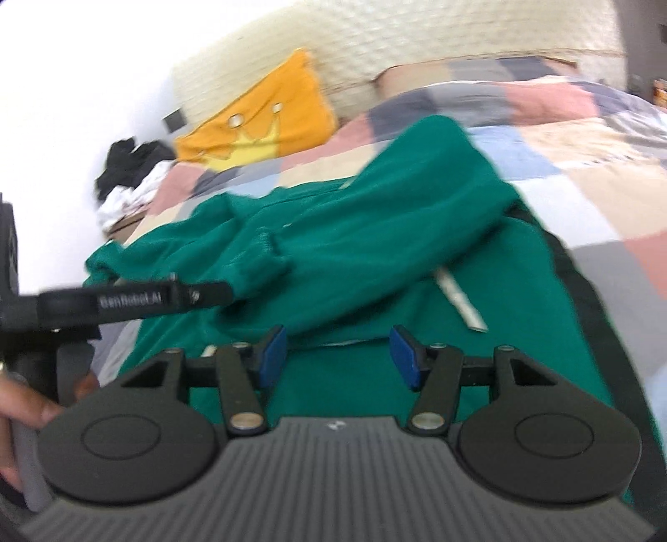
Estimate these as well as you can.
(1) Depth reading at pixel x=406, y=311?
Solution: 10.2 in
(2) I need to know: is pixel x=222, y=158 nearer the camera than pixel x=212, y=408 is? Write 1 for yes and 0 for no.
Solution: 0
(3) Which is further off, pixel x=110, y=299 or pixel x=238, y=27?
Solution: pixel x=238, y=27
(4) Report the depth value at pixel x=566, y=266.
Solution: 9.0 in
